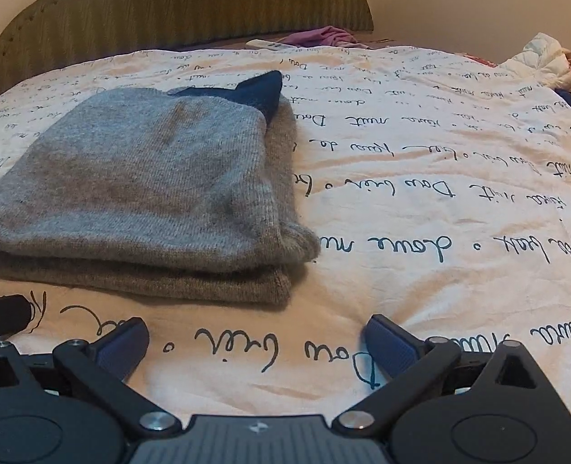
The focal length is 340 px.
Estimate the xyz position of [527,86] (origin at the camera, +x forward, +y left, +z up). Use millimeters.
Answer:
(448, -436, 260)

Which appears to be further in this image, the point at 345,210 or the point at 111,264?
the point at 345,210

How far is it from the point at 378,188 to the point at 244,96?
130 mm

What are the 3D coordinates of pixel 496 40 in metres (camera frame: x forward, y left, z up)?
(1.397, -1.205, 1.071)

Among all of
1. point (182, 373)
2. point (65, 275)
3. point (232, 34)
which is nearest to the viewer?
point (182, 373)

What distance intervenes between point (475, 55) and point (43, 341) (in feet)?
7.057

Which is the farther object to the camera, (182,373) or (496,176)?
(496,176)

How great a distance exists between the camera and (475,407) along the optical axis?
0.180ft

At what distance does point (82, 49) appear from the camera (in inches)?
33.32

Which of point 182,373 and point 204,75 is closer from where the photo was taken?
point 182,373

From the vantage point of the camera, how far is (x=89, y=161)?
7.18 inches

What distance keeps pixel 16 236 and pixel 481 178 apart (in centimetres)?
32.6

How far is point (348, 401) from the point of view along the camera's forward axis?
0.374 feet

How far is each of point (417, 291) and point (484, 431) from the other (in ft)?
0.360

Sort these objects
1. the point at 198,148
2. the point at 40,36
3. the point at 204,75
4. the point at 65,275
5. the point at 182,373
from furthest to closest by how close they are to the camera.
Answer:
the point at 40,36 > the point at 204,75 > the point at 198,148 > the point at 65,275 > the point at 182,373

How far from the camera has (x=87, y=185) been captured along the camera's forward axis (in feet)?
0.570

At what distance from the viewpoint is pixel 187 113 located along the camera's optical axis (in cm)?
23.7

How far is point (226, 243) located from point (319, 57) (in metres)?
0.535

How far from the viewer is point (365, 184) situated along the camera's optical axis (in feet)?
0.764

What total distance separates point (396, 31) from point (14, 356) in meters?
2.336

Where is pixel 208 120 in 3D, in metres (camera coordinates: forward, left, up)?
(0.228, 0.053, 0.080)

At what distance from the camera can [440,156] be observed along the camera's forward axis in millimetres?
270

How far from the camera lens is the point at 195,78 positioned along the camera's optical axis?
0.483m
